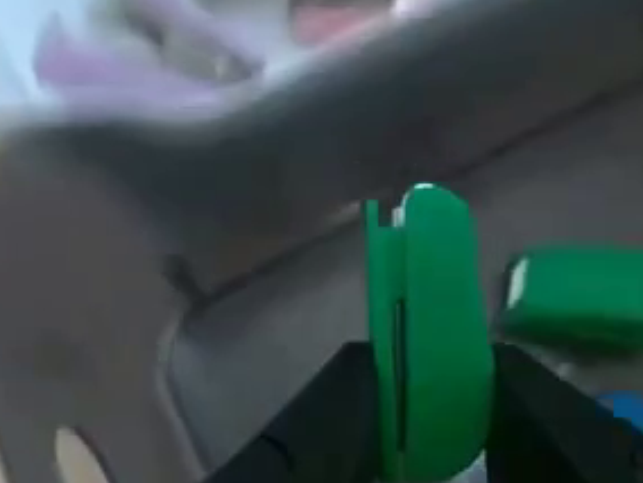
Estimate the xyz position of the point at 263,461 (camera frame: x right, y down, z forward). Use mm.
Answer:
(-5, 21, 70)

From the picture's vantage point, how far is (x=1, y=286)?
193 millimetres

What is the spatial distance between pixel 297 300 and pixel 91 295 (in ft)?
0.172

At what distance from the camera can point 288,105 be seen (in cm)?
14.4

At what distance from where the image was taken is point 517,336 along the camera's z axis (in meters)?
0.179

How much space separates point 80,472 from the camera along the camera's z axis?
6.92 inches

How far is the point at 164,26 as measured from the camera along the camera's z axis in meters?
0.200

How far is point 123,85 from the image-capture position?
0.635ft

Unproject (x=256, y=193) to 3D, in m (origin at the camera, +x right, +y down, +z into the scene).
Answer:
(-0.015, -0.011, 0.177)

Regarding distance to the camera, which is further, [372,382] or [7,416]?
[7,416]

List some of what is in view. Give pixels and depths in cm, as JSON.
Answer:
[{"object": "green stapler", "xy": [424, 359], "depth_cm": 8.9}]

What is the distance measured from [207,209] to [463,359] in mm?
101

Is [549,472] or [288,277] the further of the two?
[288,277]

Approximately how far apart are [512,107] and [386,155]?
3.8 centimetres

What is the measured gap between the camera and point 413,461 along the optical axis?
0.087 meters

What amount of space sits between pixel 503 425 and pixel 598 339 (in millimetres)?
96

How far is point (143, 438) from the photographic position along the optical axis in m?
0.177

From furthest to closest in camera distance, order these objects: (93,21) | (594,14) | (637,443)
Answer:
(93,21) → (594,14) → (637,443)
